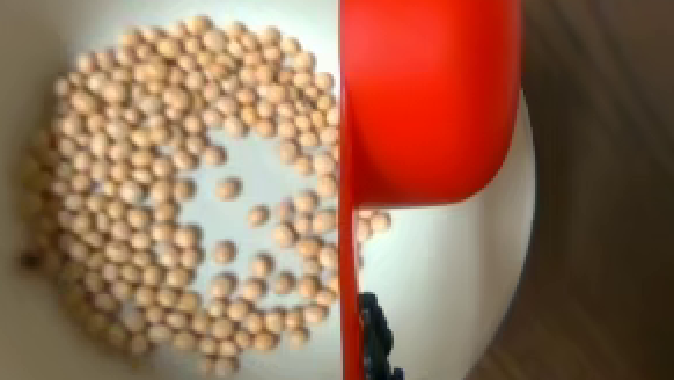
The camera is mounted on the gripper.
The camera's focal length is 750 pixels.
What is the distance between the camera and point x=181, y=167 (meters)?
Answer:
0.246
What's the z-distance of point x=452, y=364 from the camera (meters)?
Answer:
0.194
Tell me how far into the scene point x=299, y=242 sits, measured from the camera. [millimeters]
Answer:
250
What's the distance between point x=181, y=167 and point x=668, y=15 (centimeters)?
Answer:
24.0
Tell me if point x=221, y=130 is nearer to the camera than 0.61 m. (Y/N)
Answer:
Y
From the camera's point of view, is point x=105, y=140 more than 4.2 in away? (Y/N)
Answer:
Y
